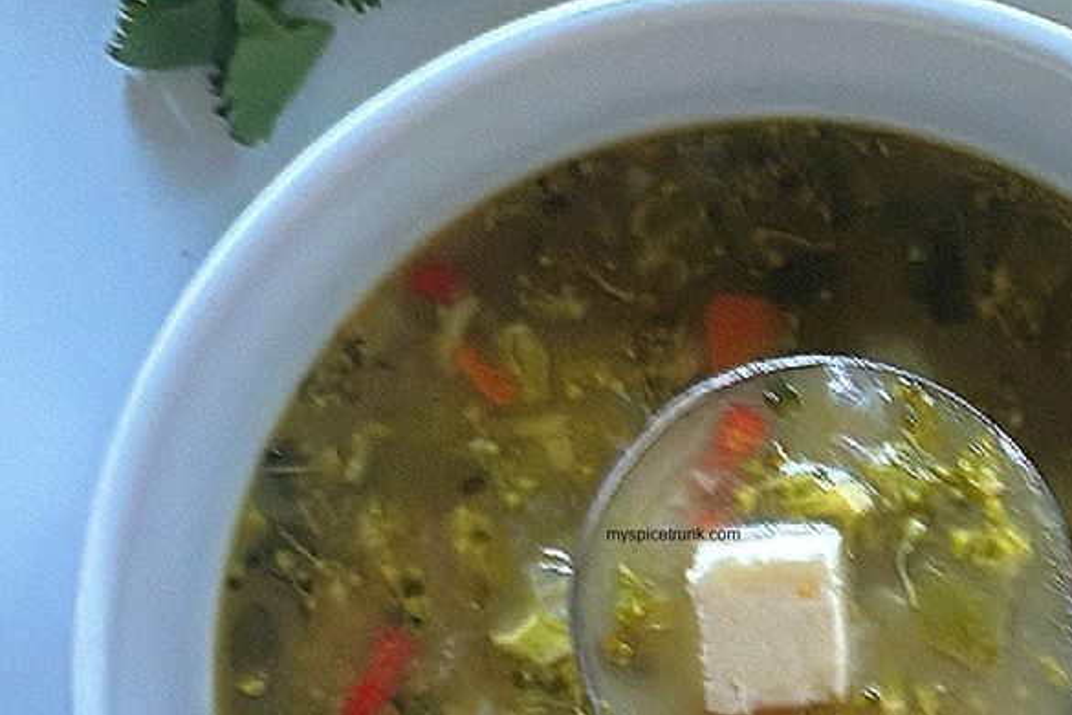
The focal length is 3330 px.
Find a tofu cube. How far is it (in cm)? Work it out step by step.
Position in the image: (770, 618)
Opposite edges: (766, 708), (774, 527)
Size in pixels = sqrt((774 - 766)^2 + (708 - 527)^2) = 181 px
True size ≈ 1.7 cm
Depth = focal length * true size / size in pixels = 3330 * 1.7 / 181 = 31.3 cm
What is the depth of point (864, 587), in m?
0.32
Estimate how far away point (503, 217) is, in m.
0.33
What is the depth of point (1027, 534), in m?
0.32
